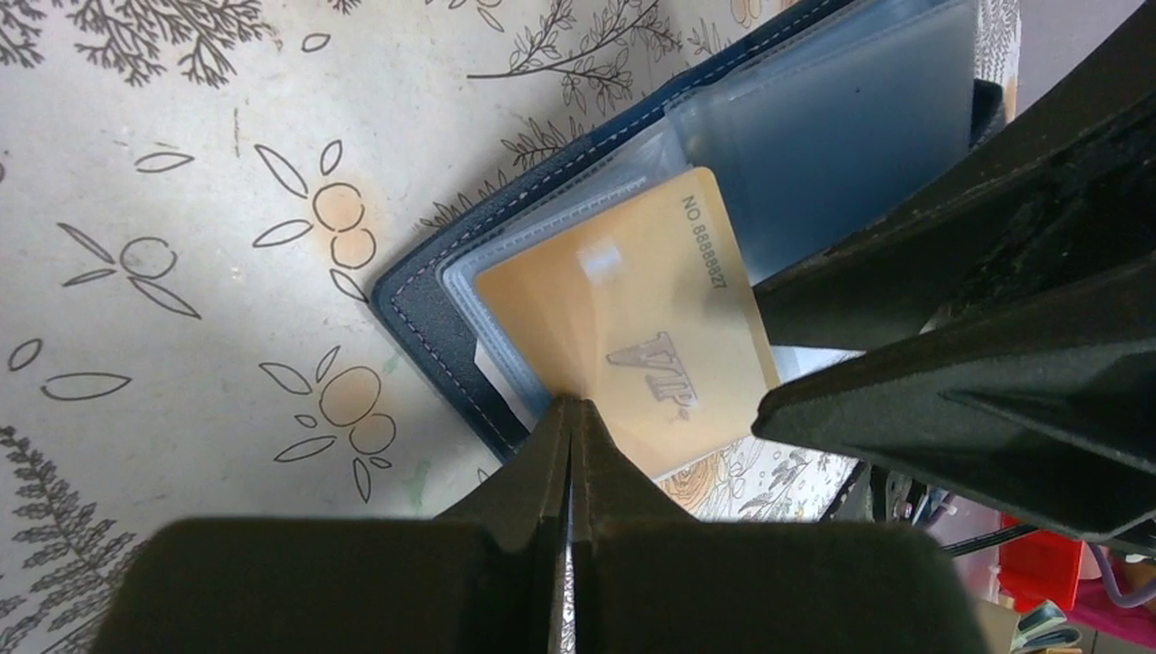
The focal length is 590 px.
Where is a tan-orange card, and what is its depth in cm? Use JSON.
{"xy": [619, 303], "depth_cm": 12.9}
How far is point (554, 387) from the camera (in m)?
0.139
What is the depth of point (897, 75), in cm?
13.0
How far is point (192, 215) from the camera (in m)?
0.093
